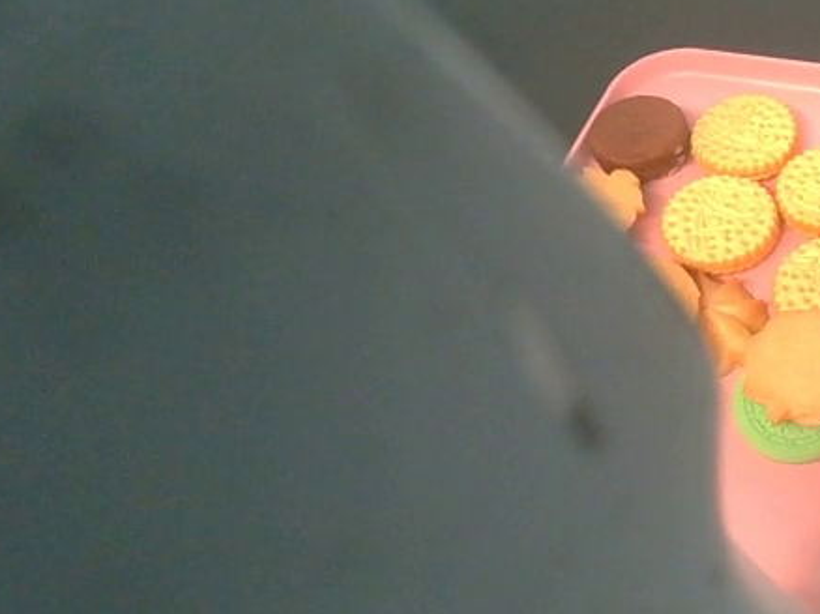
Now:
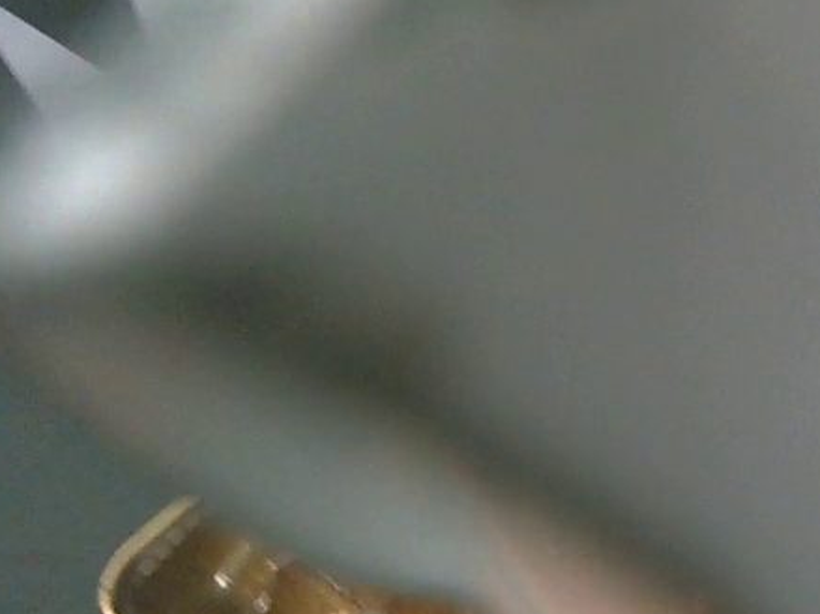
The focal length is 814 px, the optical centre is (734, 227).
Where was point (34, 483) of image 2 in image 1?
out of view
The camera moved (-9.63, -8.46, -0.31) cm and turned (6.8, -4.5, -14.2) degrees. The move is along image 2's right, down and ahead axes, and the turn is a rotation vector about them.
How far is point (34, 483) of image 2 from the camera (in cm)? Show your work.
Same point in image 1: out of view, so can't triangulate
Depth ≈ 35.9 cm
